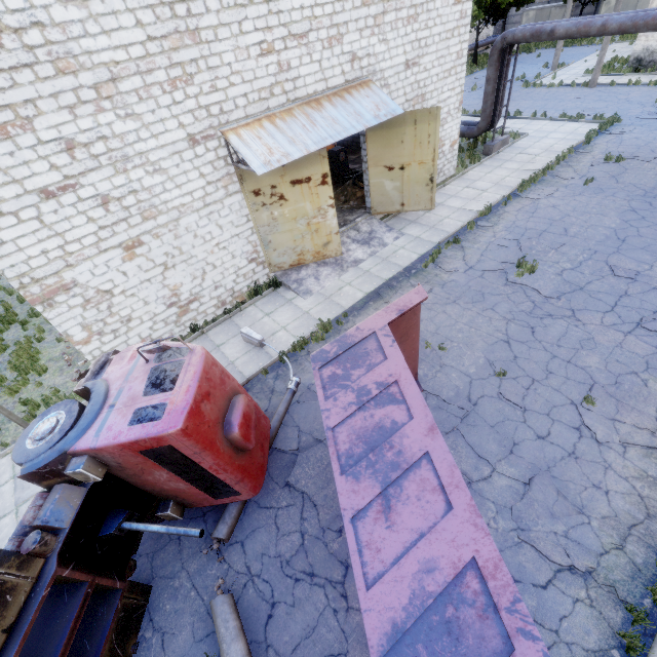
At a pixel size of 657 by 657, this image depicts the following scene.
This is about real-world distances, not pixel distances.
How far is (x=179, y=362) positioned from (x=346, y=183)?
13.4m

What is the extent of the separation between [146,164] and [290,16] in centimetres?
582

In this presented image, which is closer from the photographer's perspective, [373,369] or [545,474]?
[373,369]

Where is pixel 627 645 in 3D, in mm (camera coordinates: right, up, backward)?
(4331, -4583, -4754)

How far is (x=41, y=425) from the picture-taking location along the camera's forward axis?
600 centimetres

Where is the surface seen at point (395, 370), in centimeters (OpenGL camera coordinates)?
(104, -64, -508)

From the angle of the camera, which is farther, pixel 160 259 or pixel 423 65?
pixel 423 65

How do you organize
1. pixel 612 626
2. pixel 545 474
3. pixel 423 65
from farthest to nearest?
pixel 423 65
pixel 545 474
pixel 612 626

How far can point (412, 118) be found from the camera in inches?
475

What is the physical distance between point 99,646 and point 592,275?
1457cm

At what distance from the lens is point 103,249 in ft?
28.9

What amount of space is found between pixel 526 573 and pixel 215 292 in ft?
35.8

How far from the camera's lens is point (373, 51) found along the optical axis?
11.4 metres

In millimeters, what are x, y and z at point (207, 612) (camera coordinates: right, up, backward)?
(-2147, -5053, -5848)

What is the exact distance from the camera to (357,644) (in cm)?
524

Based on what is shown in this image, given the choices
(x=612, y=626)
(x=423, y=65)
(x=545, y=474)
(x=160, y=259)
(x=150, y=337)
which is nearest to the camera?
(x=612, y=626)

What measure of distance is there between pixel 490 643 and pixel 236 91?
12.0m

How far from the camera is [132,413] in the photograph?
530cm

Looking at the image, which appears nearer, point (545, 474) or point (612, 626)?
point (612, 626)

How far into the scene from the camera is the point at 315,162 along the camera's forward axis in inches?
412

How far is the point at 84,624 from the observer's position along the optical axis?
533cm

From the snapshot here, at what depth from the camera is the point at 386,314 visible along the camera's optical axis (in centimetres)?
601

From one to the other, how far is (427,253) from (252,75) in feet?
26.6
